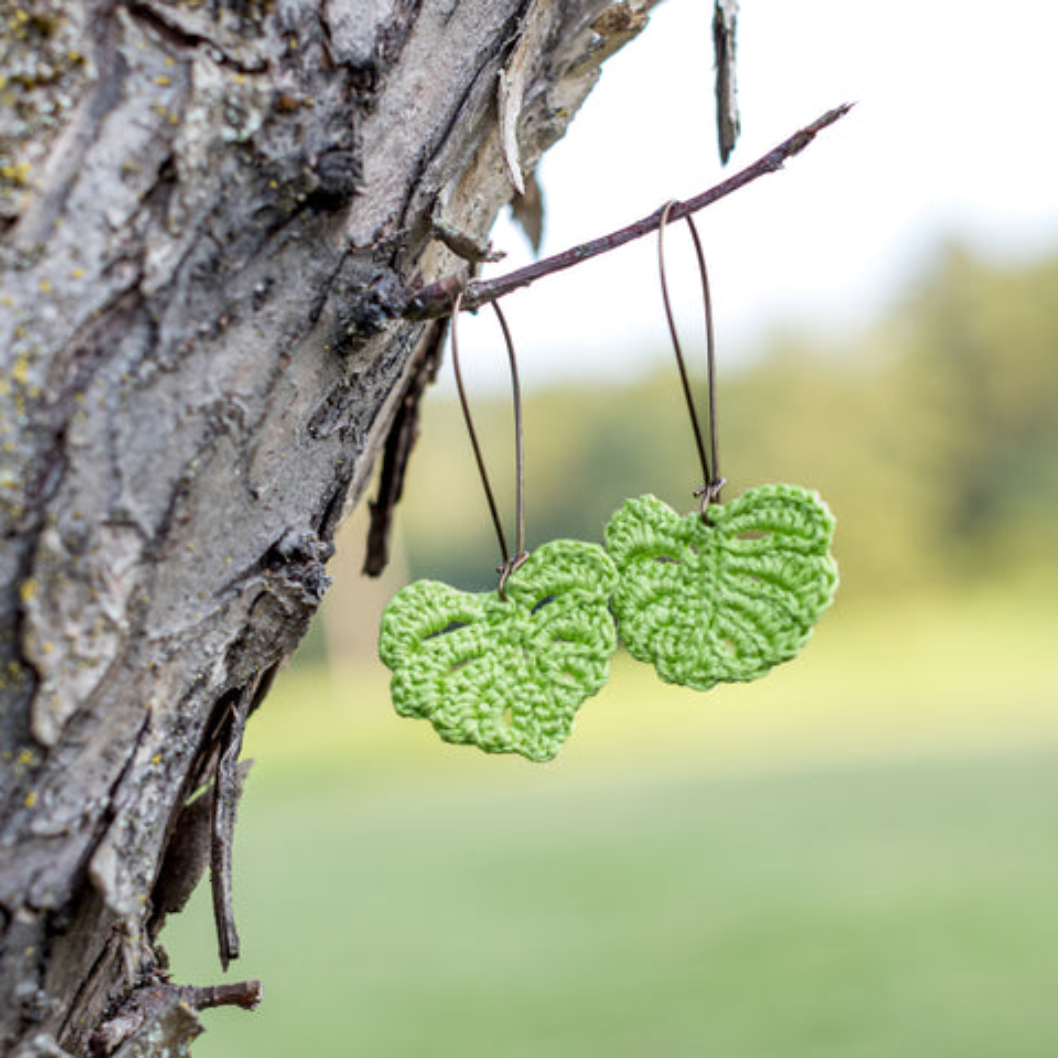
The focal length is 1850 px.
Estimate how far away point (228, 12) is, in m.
0.21
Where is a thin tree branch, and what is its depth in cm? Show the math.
Location: (611, 241)
Edges: (408, 316), (849, 109)
Apparent size = sqrt((849 - 408)^2 + (316 - 109)^2) = 487 px
Physical size: about 5.9 cm
Depth = focal length * physical size / apparent size = 1850 * 5.9 / 487 = 22.4 cm
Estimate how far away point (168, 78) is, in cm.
20.7
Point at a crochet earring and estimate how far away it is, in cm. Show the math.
Location: (717, 560)
Edges: (673, 203), (730, 679)
Apparent size = sqrt((730 - 673)^2 + (679 - 203)^2) = 479 px
Physical size: about 6.6 cm
Depth = focal length * physical size / apparent size = 1850 * 6.6 / 479 = 25.5 cm
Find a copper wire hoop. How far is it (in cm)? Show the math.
Location: (710, 358)
Edges: (673, 201), (708, 523)
Apparent size = sqrt((708 - 673)^2 + (523 - 201)^2) = 324 px
Physical size: about 4.5 cm
Depth = focal length * physical size / apparent size = 1850 * 4.5 / 324 = 25.7 cm
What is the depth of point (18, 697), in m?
0.20
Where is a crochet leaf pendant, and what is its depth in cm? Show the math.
Location: (505, 651)
Edges: (393, 699), (607, 609)
Apparent size = sqrt((607 - 393)^2 + (699 - 609)^2) = 232 px
Physical size: about 3.2 cm
Depth = focal length * physical size / apparent size = 1850 * 3.2 / 232 = 25.5 cm
